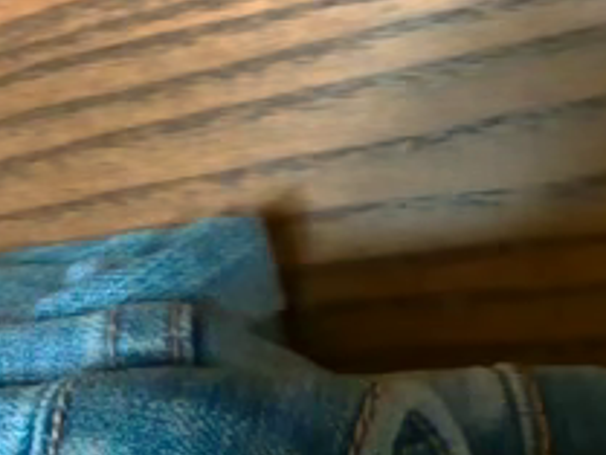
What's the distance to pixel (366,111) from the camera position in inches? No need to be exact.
5
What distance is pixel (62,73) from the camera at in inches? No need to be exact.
6
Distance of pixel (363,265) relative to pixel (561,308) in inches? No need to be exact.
1
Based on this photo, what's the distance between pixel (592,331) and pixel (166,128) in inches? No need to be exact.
3
